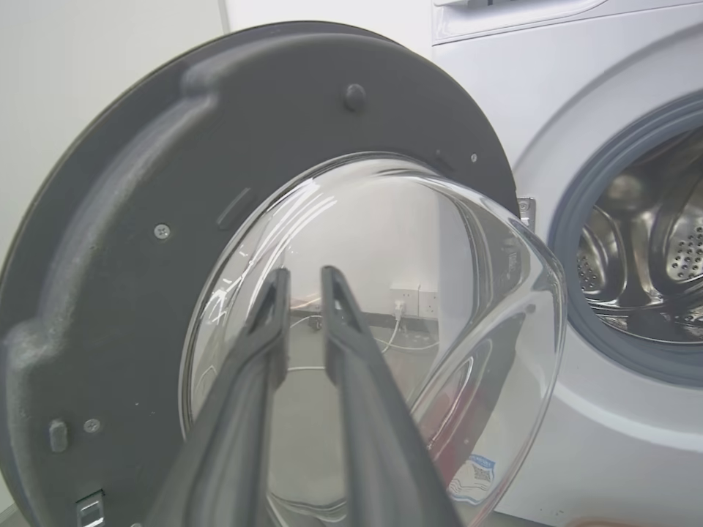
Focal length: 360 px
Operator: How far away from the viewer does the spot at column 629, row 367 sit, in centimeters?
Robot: Roughly 47 cm from the viewpoint.
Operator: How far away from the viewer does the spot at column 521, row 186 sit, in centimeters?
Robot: Roughly 45 cm from the viewpoint.
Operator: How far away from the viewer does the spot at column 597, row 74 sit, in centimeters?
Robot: Roughly 37 cm from the viewpoint.
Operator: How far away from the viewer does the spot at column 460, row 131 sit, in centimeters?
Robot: Roughly 28 cm from the viewpoint.
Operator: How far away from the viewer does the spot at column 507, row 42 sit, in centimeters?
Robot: Roughly 39 cm from the viewpoint.
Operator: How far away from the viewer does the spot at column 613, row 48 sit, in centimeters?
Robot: Roughly 36 cm from the viewpoint.
